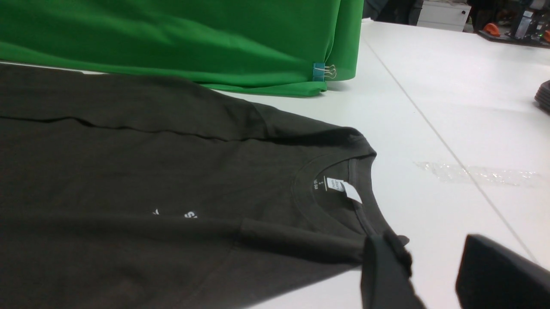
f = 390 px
**Question:** I want to know how far the shirt at pixel (128, 171) is from the surface at (64, 204). Report lengths in millimetres.
**Answer:** Taking depth into account, the shirt at pixel (128, 171) and the surface at (64, 204) are 76 millimetres apart.

**Question:** Guess how far the surface at (293, 126) is from the lens. Report lengths in millimetres.
**Answer:** The distance from the camera to the surface at (293, 126) is 532 millimetres.

**Question:** What distance separates the shirt at pixel (128, 171) from the camera (millimetres)?
**Answer:** The distance between the camera and the shirt at pixel (128, 171) comes out to 433 millimetres.

**Question:** How far from the surface at (94, 77) is the surface at (314, 88) (millimetres)?
**Answer:** Taking depth into account, the surface at (314, 88) and the surface at (94, 77) are 360 millimetres apart.

**Question:** How far does the camera sit from the surface at (300, 140) (millimetres)?
**Answer:** The estimated depth of the surface at (300, 140) from the camera is 529 millimetres.

